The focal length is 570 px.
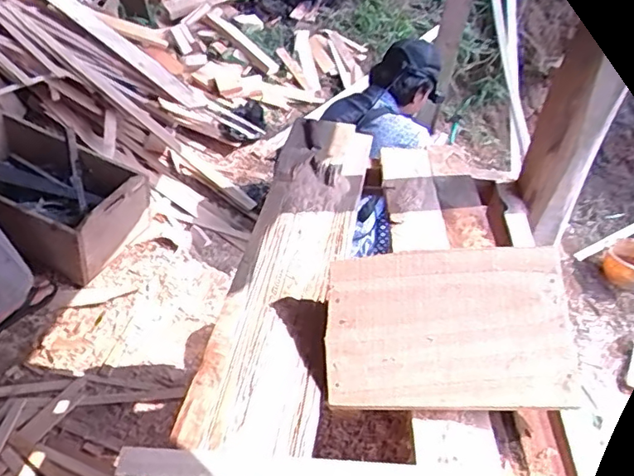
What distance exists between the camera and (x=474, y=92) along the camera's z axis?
2314 mm

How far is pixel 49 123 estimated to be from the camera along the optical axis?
7.042ft

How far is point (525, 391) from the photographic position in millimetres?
641

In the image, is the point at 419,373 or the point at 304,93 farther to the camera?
the point at 304,93

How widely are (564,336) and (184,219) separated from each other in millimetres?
1470

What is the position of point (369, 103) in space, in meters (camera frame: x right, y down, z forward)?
(0.143, -0.370, 1.573)

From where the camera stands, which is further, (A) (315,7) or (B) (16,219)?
(A) (315,7)

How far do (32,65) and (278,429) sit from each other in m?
2.015

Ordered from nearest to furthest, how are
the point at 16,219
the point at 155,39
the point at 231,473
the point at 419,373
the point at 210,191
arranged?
the point at 231,473, the point at 419,373, the point at 16,219, the point at 210,191, the point at 155,39

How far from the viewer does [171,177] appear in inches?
80.99

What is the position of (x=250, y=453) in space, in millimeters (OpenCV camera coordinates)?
(-71, 231, 615)

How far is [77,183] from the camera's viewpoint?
5.750ft

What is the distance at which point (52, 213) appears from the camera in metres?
1.619

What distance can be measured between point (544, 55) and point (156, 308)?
166.2 centimetres

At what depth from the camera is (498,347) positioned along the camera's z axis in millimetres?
666

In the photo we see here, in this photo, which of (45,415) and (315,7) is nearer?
(45,415)

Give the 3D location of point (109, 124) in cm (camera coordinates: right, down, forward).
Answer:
(-76.7, -41.9, 212.3)

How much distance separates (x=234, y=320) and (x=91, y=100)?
173.7cm

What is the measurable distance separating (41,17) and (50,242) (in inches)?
48.19

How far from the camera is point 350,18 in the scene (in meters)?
2.430

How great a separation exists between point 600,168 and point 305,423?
212.5cm

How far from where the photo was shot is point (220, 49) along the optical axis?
2.494 metres

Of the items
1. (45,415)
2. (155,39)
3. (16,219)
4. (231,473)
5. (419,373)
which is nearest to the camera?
(231,473)
